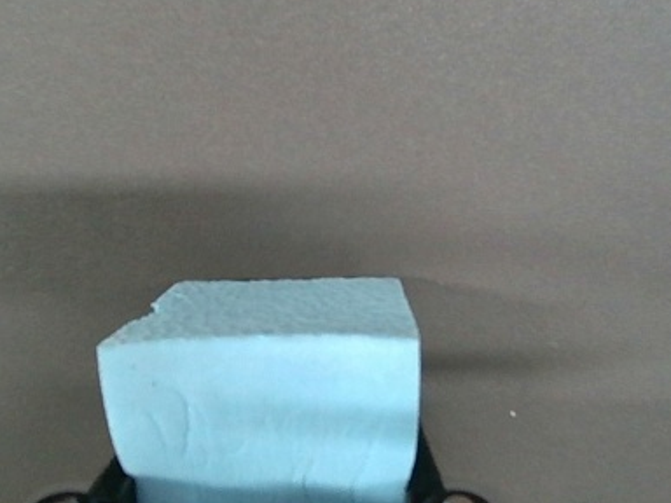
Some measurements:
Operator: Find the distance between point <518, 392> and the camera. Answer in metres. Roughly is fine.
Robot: 0.19 m
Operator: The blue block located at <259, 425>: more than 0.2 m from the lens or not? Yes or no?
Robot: no
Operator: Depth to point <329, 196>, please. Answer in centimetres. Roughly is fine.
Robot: 18 cm
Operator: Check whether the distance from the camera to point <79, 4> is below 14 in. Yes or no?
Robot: yes
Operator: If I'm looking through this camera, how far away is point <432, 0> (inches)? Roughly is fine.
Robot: 6 in
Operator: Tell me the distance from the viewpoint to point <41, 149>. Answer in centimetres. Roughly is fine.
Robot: 17 cm
